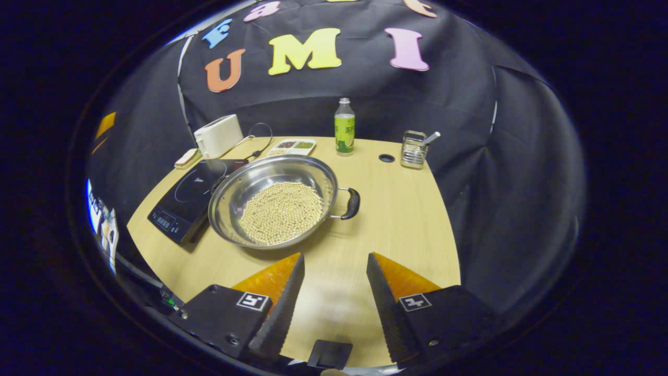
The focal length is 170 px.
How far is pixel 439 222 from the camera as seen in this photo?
1.012 feet

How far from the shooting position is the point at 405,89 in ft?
1.762

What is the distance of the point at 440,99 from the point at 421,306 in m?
0.815

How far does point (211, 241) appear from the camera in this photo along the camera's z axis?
0.940 ft

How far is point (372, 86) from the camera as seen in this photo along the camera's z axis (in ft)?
1.863

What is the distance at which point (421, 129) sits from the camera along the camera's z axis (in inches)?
25.36

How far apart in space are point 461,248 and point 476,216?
22.1 cm

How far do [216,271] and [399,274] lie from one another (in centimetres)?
33.0

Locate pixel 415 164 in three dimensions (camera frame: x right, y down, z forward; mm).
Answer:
(247, -95, 463)

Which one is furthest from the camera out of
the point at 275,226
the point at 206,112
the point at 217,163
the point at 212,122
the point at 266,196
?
the point at 206,112

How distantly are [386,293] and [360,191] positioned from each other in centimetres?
33.3

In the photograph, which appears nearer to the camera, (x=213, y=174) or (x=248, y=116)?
(x=213, y=174)

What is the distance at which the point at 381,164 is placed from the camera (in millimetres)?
501

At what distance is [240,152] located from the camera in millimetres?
623

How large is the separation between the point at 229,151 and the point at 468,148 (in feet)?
3.827

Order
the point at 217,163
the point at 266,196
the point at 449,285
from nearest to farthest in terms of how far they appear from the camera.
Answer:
the point at 449,285, the point at 266,196, the point at 217,163

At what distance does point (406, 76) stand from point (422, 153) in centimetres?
43.1

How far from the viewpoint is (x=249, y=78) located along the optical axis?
57.8 centimetres

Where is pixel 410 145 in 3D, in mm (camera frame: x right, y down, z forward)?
(221, -154, 437)

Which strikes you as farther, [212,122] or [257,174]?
[212,122]

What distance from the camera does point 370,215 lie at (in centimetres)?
34.2

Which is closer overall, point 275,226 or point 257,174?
point 275,226

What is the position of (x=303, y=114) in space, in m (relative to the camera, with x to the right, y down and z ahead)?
(-0.153, -0.427, 0.714)
